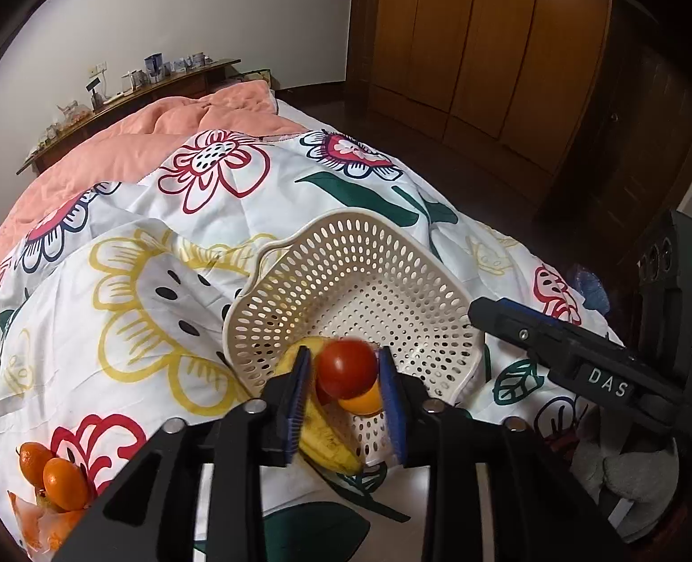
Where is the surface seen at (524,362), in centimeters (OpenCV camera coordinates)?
(16.0, 7.2, 20.0)

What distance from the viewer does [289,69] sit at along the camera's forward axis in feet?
7.354

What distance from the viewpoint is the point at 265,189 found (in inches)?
12.44

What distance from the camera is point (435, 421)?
0.068 meters

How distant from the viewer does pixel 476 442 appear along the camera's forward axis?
62 mm

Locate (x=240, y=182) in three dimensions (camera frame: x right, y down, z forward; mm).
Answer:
(-135, -127, 320)

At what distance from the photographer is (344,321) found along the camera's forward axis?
0.257 metres

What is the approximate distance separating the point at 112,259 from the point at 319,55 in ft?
10.706

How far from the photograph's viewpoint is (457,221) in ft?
1.315

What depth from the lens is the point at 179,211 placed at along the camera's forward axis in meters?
0.300

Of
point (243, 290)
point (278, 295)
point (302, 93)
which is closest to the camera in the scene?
point (243, 290)

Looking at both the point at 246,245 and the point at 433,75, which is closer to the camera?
the point at 246,245

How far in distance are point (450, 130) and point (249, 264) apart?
1.789m

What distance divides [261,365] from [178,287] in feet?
0.329

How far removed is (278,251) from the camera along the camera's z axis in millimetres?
213

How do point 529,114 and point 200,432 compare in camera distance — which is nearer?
point 200,432

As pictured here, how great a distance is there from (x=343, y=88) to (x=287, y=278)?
135.78 inches

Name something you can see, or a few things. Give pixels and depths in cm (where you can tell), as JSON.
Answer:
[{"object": "banana", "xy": [326, 448], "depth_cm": 15.4}, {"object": "red tomato", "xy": [347, 368], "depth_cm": 11.1}, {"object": "pink quilt", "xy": [121, 144]}, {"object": "orange", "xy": [362, 402]}, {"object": "cream perforated basket", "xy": [358, 261], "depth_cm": 25.5}]
